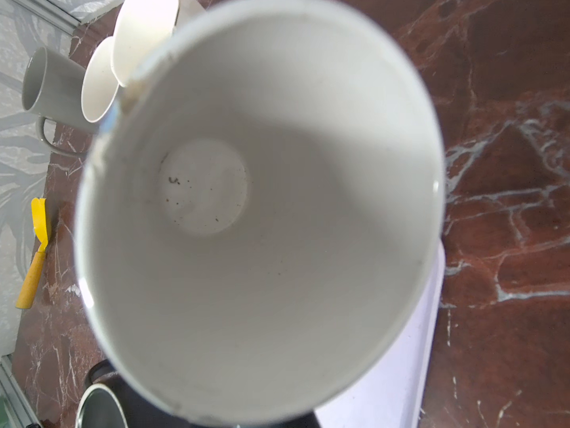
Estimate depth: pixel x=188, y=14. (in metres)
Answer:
Looks like 0.179 metres.
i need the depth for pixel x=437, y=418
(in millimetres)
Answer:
Approximately 183 millimetres.
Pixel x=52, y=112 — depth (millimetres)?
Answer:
Roughly 300 millimetres.
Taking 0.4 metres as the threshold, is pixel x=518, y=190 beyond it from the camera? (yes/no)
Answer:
no
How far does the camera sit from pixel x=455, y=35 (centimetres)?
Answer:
Around 20.2 centimetres.
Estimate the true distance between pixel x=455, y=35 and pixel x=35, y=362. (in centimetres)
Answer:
About 75.0 centimetres apart.
